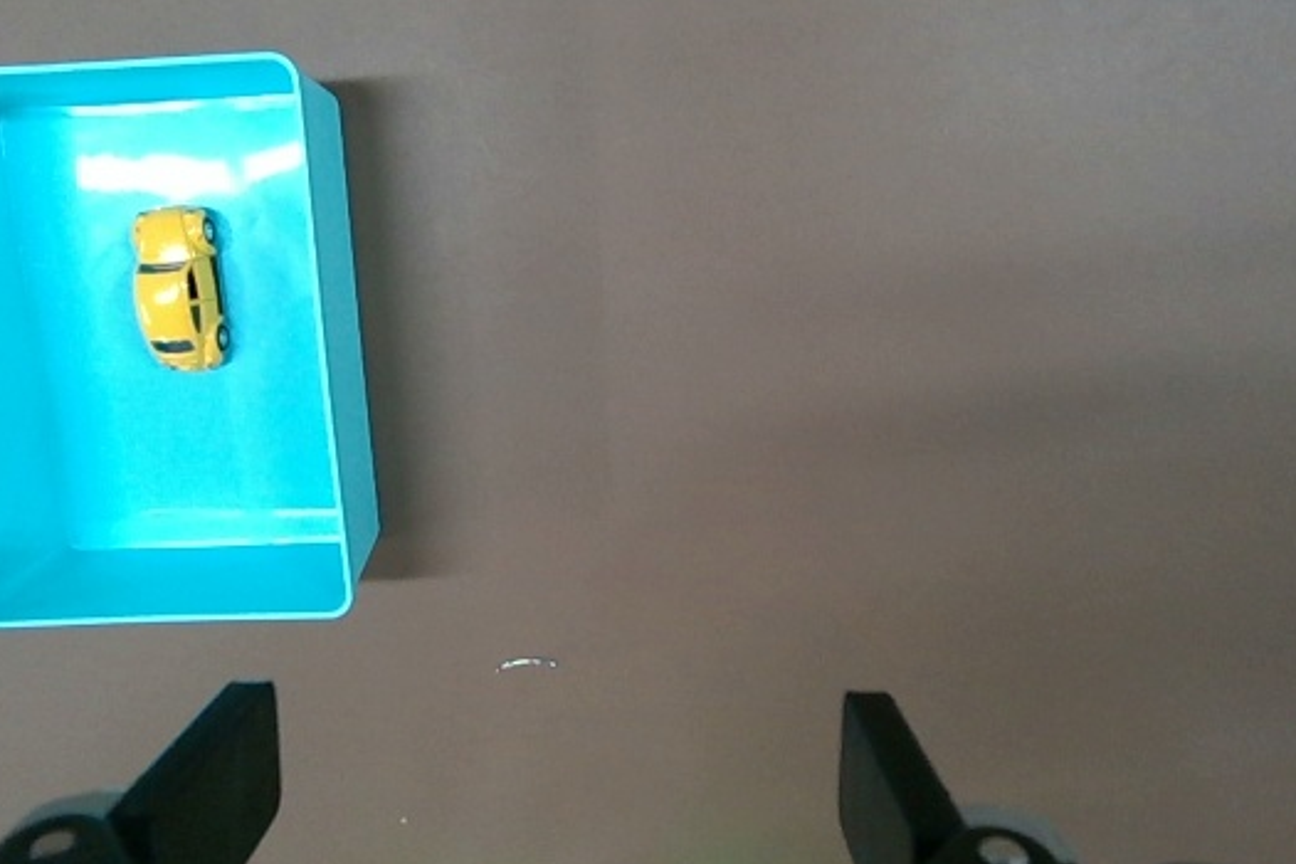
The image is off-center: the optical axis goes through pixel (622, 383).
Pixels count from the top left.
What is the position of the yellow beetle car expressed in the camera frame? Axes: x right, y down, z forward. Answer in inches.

(-10.9, -2.0, 23.4)

